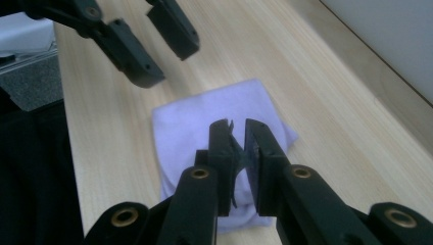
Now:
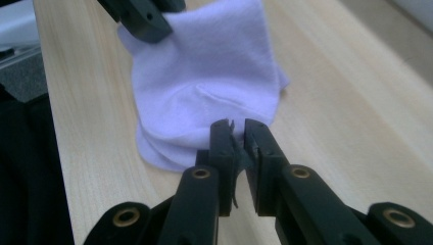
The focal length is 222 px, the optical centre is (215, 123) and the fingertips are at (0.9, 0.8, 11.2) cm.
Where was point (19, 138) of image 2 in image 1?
[28, 148]
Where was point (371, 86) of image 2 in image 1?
[347, 116]
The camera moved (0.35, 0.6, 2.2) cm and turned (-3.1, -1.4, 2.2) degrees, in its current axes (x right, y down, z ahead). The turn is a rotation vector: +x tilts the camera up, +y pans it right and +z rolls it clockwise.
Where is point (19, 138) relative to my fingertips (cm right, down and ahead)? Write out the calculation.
Match in image 1: (28, 148)
Lens distortion: small
With the camera's turn undone = (28, 148) rotated by (3.1, 1.4, -2.2) degrees = (39, 142)
Disparity in x = 39 - 19 = 20 px
Pixels from centre = 39 - 215 = -176 px
Depth = (focal length × move right - pixels from centre × move ahead) / disparity = (222 × 0.35 - (-176) × 2.2) / 20 = (77.7 - (-387.2)) / 20 = 464.9 / 20 = 23.2 cm
Right of the camera = (x - centre x) × depth / focal length = (19 - 215) × 23.2 / 222 = -20.5 cm
Down from the camera = (y - centre y) × depth / focal length = (138 - 123) × 23.2 / 222 = 1.6 cm
Offset = (right, down, depth) - fingertips = (-20.5, 1.6, 23.2) - (0.9, 0.8, 11.2) = (-21.4, 0.8, 12.0) cm
Would the fingertips close on that exact spot? no
